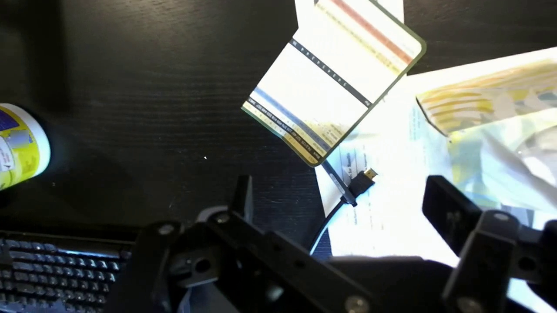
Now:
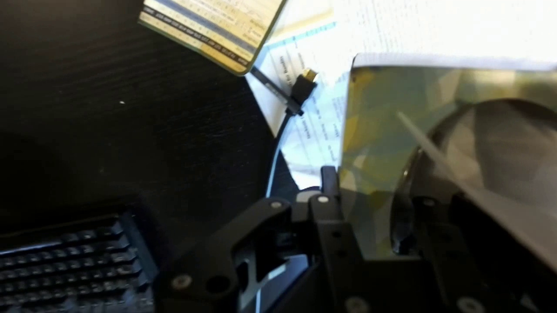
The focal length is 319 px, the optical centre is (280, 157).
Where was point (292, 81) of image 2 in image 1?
[353, 175]
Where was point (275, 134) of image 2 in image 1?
[326, 214]
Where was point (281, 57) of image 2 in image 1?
[348, 153]
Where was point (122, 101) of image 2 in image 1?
[205, 157]
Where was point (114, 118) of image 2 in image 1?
[194, 168]
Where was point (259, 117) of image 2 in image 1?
[315, 196]
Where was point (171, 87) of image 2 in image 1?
[248, 155]
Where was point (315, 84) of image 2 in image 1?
[373, 182]
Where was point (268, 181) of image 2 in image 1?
[310, 250]
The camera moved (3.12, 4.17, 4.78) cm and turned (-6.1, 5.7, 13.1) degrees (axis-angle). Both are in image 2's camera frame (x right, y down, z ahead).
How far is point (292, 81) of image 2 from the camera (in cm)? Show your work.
In image 1: (353, 175)
Lens distortion: small
Corrected for the turn = (353, 175) rotated by (6.1, -5.7, -13.1) degrees = (319, 128)
Disparity in y = 128 - 81 = 47 px
Pixels from centre = 128 - 157 = -29 px
Depth = (focal length * move down - pixels from centre * move ahead) / disparity = (319 * 4.17 - (-29) * 4.78) / 47 = (1330.23 - (-138.62)) / 47 = 1468.85 / 47 = 31.3 cm
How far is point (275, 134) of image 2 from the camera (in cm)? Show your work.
In image 1: (326, 214)
Lens distortion: small
Corrected for the turn = (326, 214) rotated by (6.1, -5.7, -13.1) degrees = (301, 171)
Disparity in y = 171 - 134 = 37 px
Pixels from centre = 171 - 157 = 14 px
Depth = (focal length * move down - pixels from centre * move ahead) / disparity = (319 * 4.17 - 14 * 4.78) / 37 = (1330.23 - 66.92) / 37 = 1263.31 / 37 = 34.1 cm
